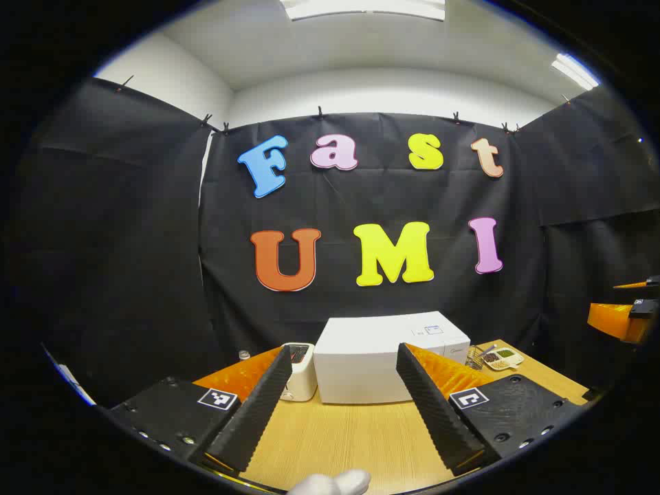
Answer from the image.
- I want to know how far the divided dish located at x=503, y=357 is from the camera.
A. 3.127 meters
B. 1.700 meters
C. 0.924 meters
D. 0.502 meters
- D
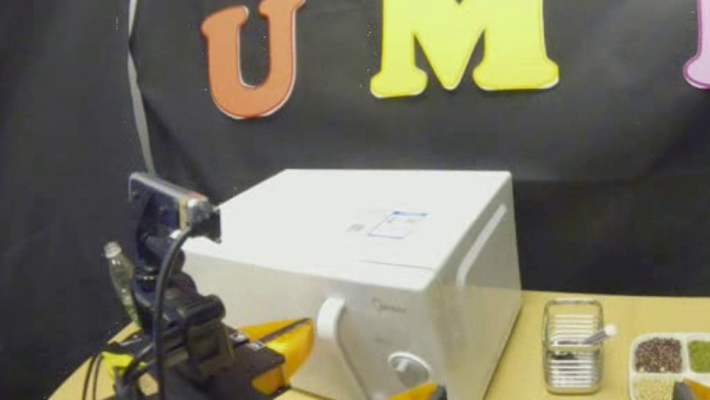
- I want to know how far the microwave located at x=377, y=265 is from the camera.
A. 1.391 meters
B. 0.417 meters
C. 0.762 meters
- B
